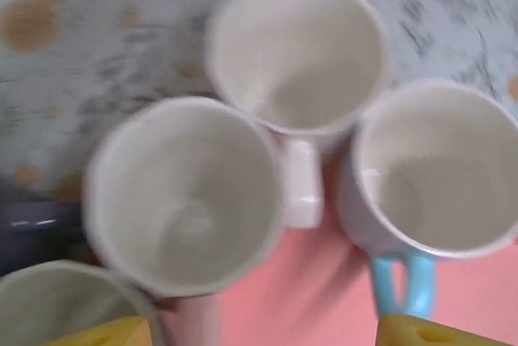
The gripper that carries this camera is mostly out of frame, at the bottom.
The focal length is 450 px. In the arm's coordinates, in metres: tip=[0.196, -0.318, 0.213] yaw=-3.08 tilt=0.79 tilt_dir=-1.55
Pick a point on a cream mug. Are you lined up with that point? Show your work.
Cream mug: at (184, 211)
Spot straight below the gripper: (250, 330)
Error right in the picture ~ -0.041 m
Error up in the picture ~ 0.071 m
Picture right, in the arm's axes = (cos(yaw), sin(yaw)) = (cos(-3.08), sin(-3.08)) = (-0.998, -0.062)
Picture up, in the arm's axes = (-sin(yaw), cos(yaw)) = (0.062, -0.998)
Move = error right * picture right + error up * picture up = -0.041 * (-0.998, -0.062) + 0.071 * (0.062, -0.998) = (0.045, -0.068) m
New position = tip + move = (0.196, -0.318) + (0.045, -0.068) = (0.241, -0.386) m
Distance to move = sqrt(0.045**2 + (-0.068)**2) = 0.082 m
Lined up (within 0.02 m)? 0.082 >= 0.02, so no
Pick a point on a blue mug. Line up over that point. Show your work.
Blue mug: at (438, 177)
Spot straight below the gripper: (250, 330)
Error right in the picture ~ 0.109 m
Error up in the picture ~ 0.084 m
Picture right, in the arm's axes = (cos(yaw), sin(yaw)) = (cos(-3.08), sin(-3.08)) = (-0.998, -0.062)
Picture up, in the arm's axes = (-sin(yaw), cos(yaw)) = (0.062, -0.998)
Move = error right * picture right + error up * picture up = 0.109 * (-0.998, -0.062) + 0.084 * (0.062, -0.998) = (-0.104, -0.091) m
New position = tip + move = (0.196, -0.318) + (-0.104, -0.091) = (0.092, -0.409) m
Distance to move = sqrt((-0.104)**2 + (-0.091)**2) = 0.138 m
Lined up already (within 0.02 m)? 0.138 >= 0.02, so no
